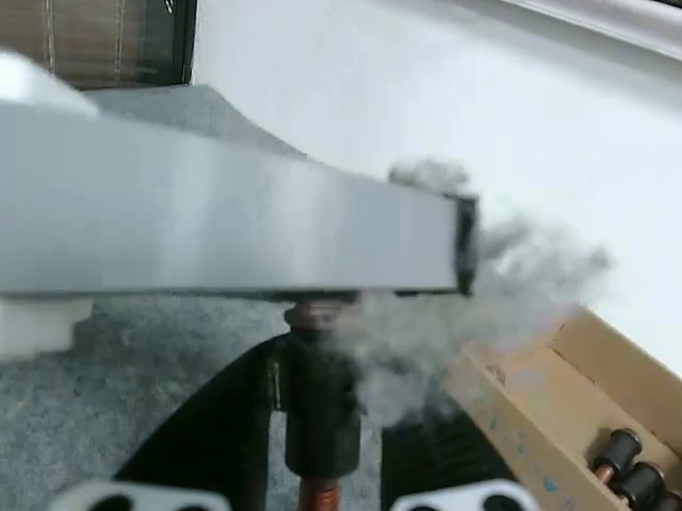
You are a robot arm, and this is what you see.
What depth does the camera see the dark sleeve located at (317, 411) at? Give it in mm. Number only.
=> 114
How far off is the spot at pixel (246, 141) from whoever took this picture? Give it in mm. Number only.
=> 633
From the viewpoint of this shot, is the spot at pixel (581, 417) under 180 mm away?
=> No.
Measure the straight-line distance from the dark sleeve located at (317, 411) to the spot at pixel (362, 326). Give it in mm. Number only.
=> 23
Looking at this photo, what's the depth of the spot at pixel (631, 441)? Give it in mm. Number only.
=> 331
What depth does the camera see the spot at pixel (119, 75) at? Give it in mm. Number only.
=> 731
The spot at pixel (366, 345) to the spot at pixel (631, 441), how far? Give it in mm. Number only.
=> 307
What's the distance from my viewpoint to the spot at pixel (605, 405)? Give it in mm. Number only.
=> 384
